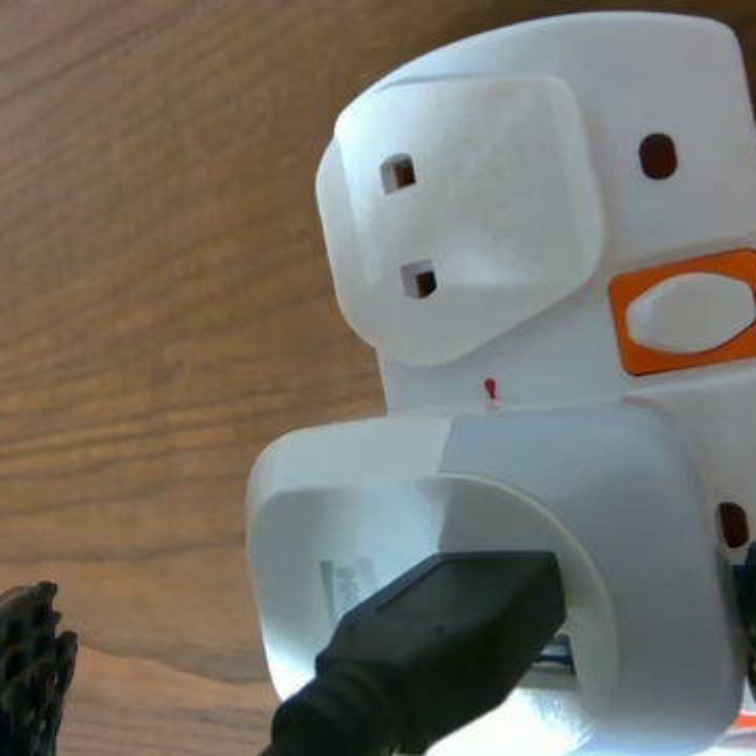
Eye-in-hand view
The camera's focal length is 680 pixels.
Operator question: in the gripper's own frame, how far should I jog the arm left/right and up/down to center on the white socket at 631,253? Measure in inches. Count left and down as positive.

(-1.5, -1.8)

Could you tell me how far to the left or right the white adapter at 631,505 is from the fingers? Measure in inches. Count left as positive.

-1.1

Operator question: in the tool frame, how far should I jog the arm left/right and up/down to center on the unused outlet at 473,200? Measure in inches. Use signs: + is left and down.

(-0.6, -2.0)

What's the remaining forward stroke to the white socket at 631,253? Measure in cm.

2.6

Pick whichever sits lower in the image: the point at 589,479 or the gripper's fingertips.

the gripper's fingertips

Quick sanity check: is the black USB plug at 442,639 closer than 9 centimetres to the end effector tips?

yes

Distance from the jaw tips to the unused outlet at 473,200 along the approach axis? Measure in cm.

3.6

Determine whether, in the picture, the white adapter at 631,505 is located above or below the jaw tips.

above

